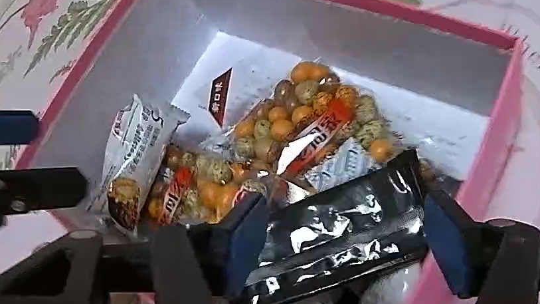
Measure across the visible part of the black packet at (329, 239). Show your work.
Physical span ≈ 5.2 cm
Endpoints: (313, 195), (345, 283)
Apparent span = sqrt((345 - 313)^2 + (283 - 195)^2) = 94 px
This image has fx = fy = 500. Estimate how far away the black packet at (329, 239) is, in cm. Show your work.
Distance = focal length * physical span / apparent span = 500 * 5.2 / 94 = 27.7 cm
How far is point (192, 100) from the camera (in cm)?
41.8
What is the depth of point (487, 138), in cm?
22.1
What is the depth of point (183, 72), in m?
0.427
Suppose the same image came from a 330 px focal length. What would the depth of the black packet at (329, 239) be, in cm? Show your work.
Distance = focal length * physical span / apparent span = 330 * 5.2 / 94 = 18.3 cm
